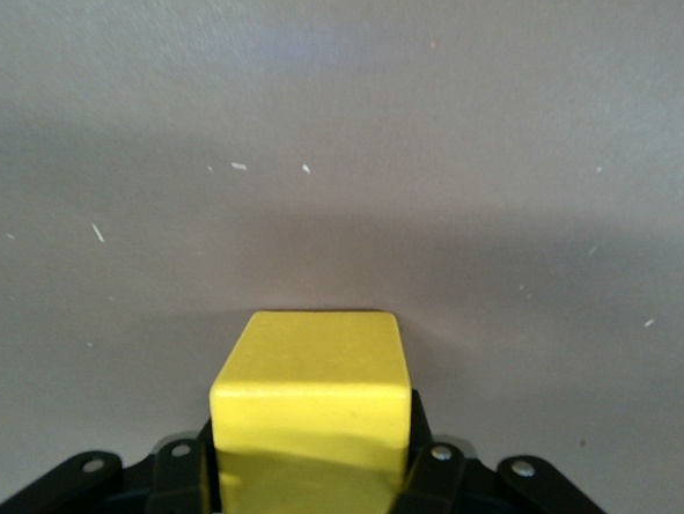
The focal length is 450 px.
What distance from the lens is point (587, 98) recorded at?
0.14 m

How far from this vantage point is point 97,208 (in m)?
0.15

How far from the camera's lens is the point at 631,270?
0.489 ft

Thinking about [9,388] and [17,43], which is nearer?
[17,43]

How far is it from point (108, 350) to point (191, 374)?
31 mm

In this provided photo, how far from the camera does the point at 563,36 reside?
0.429 feet

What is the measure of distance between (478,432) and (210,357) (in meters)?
0.10

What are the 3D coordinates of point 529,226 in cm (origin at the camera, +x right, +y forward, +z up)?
(6.2, 14.6, 1.0)

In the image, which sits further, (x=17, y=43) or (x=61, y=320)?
(x=61, y=320)

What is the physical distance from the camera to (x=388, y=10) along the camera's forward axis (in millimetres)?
131

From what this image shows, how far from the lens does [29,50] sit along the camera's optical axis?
0.452ft

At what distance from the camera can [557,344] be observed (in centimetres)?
15.7

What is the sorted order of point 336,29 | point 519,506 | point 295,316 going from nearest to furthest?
point 519,506 < point 336,29 < point 295,316

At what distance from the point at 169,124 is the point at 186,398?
9.8 cm

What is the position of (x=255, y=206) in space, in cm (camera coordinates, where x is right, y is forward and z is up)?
(-2.8, 14.8, 1.7)

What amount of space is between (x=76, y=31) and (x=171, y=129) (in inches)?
1.52

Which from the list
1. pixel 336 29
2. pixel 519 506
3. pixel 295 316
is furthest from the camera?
pixel 295 316

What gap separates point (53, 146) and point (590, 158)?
0.567 feet

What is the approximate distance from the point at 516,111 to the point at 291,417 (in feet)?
0.37

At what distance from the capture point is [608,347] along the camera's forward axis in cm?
15.7

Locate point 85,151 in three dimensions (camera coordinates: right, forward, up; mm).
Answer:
(-83, 145, 34)

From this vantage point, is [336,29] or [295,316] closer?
[336,29]

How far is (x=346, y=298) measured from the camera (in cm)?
15.6
